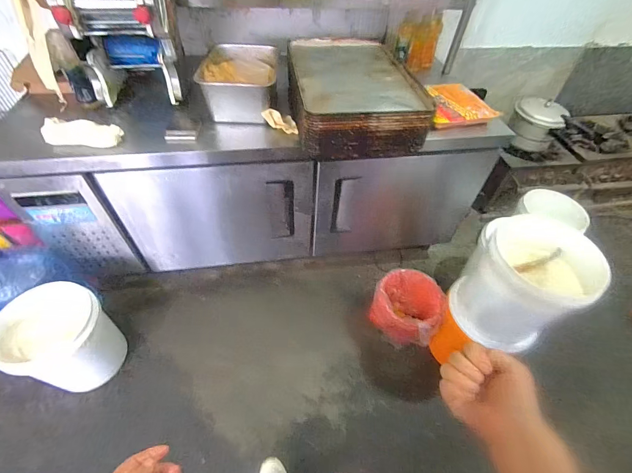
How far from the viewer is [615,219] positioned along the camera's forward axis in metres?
2.095

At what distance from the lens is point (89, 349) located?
1.114 metres

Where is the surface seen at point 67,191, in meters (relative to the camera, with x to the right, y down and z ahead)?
(-0.841, -0.151, 1.055)

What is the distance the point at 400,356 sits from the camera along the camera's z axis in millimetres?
1371

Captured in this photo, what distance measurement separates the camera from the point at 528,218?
1055 millimetres

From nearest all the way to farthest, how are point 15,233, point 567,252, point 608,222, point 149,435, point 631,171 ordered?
point 567,252, point 149,435, point 15,233, point 631,171, point 608,222

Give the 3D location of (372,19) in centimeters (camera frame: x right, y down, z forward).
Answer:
(27.4, -105.7, 151.3)

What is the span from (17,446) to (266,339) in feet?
3.108

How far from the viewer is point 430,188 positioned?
1.679 m

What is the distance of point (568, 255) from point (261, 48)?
4.179 ft

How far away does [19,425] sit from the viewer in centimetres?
115.8

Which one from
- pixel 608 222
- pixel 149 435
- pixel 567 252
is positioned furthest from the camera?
pixel 608 222

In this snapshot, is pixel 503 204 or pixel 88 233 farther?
pixel 503 204

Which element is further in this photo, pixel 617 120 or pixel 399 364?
pixel 617 120

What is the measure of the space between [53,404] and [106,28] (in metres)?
1.374

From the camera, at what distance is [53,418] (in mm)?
1178

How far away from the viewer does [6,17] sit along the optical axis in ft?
4.330

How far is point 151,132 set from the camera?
4.121 feet

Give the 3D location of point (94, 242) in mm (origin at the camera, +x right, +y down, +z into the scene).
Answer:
(-887, 25, 1251)

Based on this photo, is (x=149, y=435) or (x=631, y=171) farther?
(x=631, y=171)

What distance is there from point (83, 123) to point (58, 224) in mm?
395

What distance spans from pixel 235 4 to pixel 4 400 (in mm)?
1886

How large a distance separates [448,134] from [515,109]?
98.2cm
